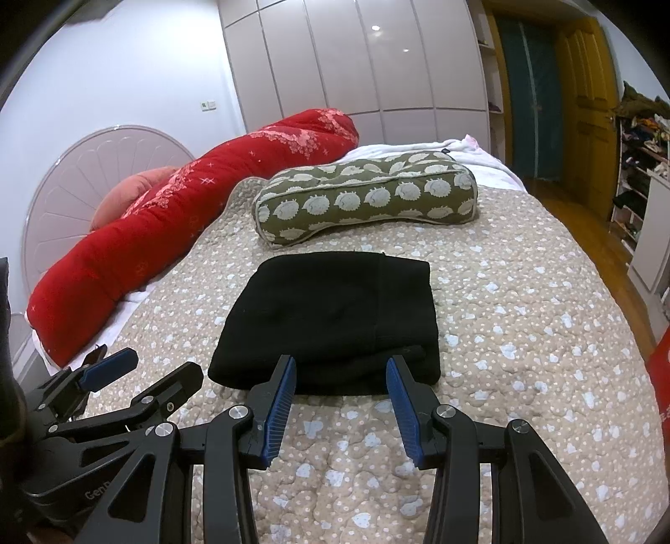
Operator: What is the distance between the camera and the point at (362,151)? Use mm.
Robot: 1068 mm
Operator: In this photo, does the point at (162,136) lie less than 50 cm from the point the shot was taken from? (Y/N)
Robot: N
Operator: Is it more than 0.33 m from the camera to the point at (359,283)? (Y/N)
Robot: N
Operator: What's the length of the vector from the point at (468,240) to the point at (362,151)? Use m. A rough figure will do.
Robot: 0.93 m
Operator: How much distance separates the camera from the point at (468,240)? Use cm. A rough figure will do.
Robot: 36 cm
